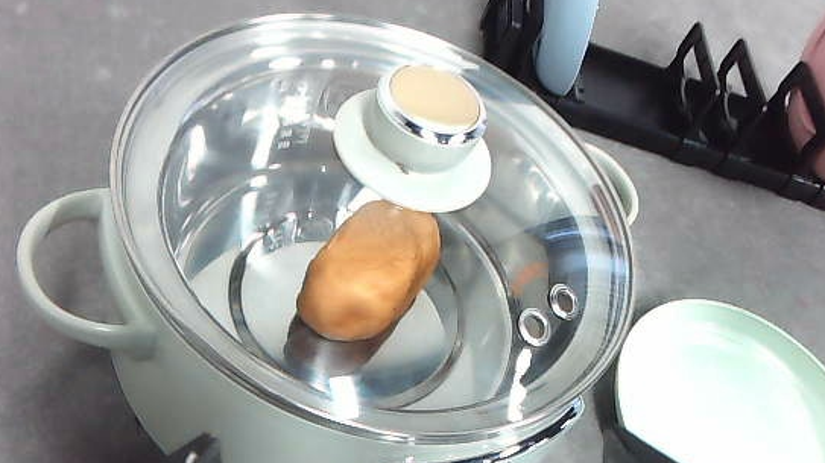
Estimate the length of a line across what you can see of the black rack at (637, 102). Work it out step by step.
True size ≈ 10.6 cm
Opposite edges: (665, 155), (708, 49)
Size in the image = √((708 - 665)² + (155 - 49)²) = 114 px
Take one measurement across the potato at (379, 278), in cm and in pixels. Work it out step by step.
True size ≈ 5.3 cm
Opposite edges: (330, 241), (412, 302)
Size in the image = √((412 - 330)² + (302 - 241)²) = 102 px
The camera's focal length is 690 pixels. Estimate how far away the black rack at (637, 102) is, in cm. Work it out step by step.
Depth = focal length · true size / size in the image = 690 · 10.6 / 114 = 64.2 cm
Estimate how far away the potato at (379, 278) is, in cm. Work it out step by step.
Depth = focal length · true size / size in the image = 690 · 5.3 / 102 = 35.9 cm
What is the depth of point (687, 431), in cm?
47.1
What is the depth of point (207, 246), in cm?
37.1
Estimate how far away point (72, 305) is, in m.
0.392
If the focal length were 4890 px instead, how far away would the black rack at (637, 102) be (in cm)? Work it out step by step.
Depth = focal length · true size / size in the image = 4890 · 10.6 / 114 = 454.7 cm
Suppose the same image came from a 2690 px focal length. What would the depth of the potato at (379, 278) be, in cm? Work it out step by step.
Depth = focal length · true size / size in the image = 2690 · 5.3 / 102 = 139.8 cm
